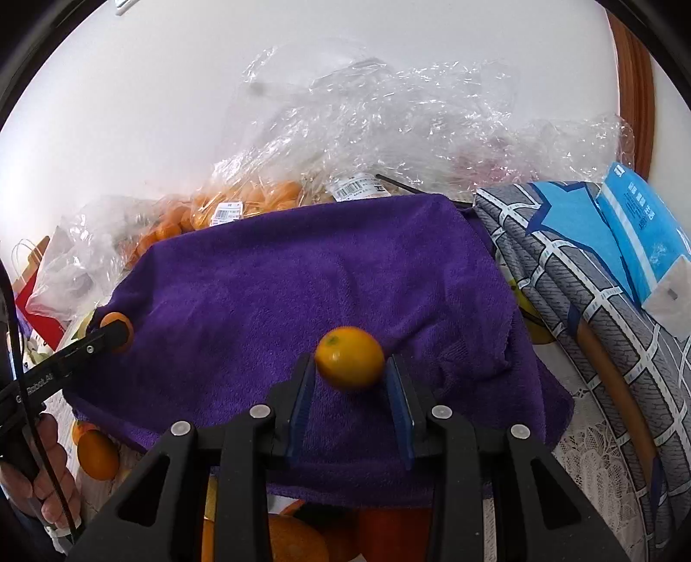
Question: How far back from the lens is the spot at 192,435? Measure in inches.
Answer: It's about 2.5 in away.

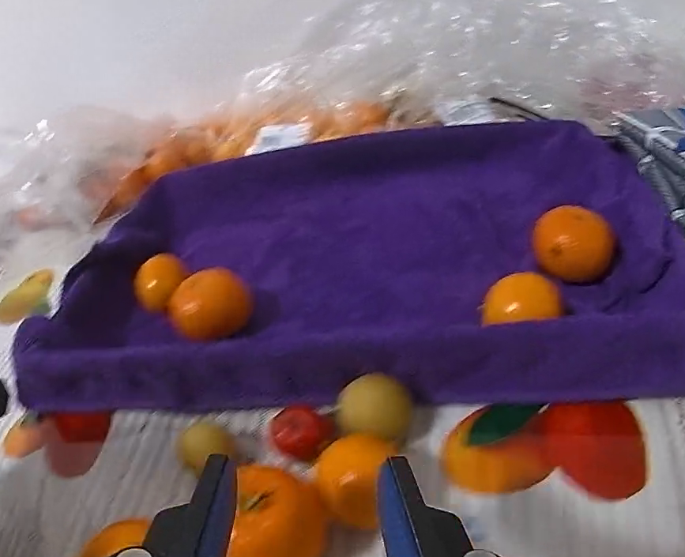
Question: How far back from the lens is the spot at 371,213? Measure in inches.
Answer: It's about 12.5 in away.

